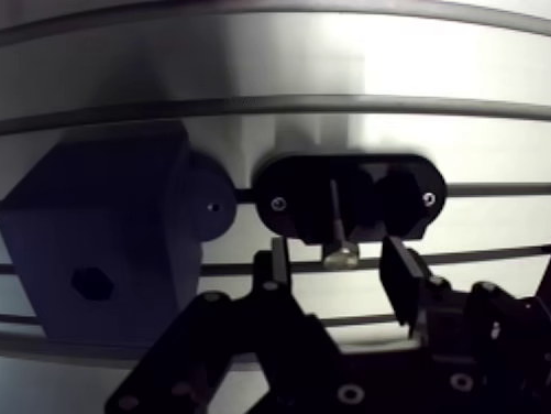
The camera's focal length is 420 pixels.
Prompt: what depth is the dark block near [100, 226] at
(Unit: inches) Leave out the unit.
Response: 5.9

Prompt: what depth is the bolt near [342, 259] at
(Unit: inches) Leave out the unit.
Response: 7.2

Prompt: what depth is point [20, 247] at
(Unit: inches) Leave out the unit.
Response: 6.0

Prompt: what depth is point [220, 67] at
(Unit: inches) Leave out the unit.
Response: 7.5

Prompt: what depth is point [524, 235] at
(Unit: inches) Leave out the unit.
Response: 9.8

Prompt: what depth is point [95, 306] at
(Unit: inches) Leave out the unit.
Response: 6.7

